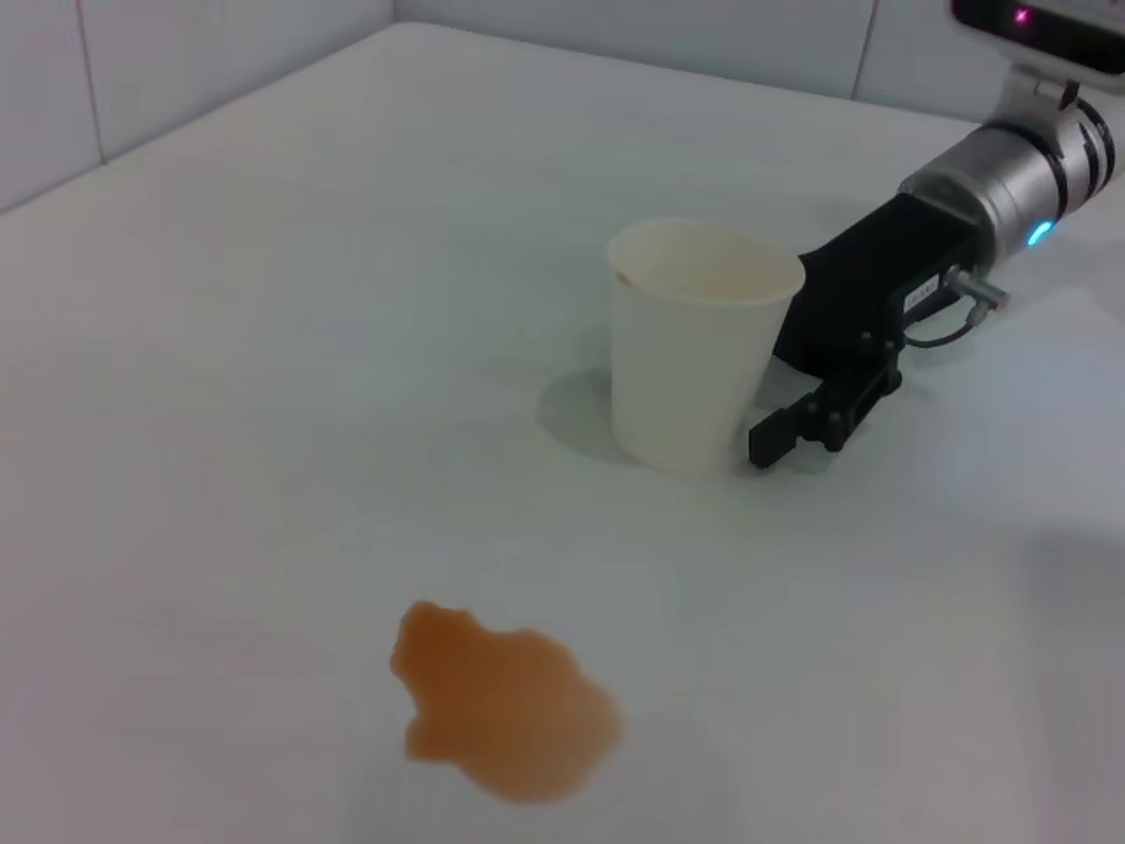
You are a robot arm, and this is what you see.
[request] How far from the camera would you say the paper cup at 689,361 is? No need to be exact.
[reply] Its depth is about 38 cm.
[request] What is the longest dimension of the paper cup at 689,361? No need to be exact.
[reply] It's about 10 cm long.
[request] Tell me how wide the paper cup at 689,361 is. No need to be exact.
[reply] Something like 6 cm.
